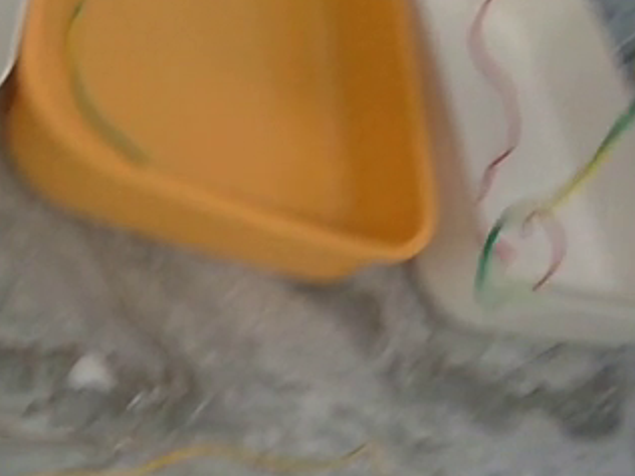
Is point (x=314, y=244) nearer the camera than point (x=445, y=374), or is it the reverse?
point (x=314, y=244)

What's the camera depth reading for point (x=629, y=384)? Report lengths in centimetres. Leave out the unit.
64.9

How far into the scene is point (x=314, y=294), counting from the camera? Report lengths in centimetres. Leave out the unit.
48.0

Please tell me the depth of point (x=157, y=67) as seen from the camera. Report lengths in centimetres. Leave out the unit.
47.6

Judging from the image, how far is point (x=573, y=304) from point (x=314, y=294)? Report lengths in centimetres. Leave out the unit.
16.4

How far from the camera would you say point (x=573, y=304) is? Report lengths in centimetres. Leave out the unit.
50.7

